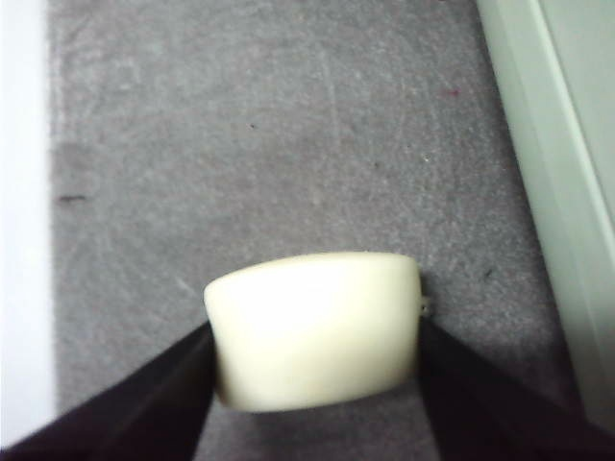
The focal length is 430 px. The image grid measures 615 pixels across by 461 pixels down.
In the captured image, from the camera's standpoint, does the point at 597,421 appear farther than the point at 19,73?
No

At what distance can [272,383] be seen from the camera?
0.093 metres

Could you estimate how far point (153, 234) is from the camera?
14.2 centimetres

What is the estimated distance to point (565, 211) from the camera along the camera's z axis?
0.353 ft

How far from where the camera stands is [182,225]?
14.3 cm

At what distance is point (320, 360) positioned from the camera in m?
0.092

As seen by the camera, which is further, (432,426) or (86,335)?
(86,335)

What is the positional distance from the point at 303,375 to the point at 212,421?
5.4 centimetres

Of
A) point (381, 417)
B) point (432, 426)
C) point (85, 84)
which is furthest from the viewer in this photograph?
point (85, 84)

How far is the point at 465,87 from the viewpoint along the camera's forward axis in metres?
0.157

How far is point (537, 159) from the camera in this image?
0.389 ft

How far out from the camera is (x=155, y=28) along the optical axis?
0.159 meters

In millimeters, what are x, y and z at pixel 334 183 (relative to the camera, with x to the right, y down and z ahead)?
(7, -15, 147)

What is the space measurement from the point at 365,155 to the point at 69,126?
102 millimetres

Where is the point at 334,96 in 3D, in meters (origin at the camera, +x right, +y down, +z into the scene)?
(0.007, -0.047, 0.155)

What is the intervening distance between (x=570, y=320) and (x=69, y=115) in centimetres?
16.9

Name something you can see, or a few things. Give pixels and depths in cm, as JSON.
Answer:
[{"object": "tabletop", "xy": [288, 145], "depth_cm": 15.0}, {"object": "smooth bun", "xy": [311, 331], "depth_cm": 9.2}]

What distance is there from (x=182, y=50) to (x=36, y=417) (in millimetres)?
129
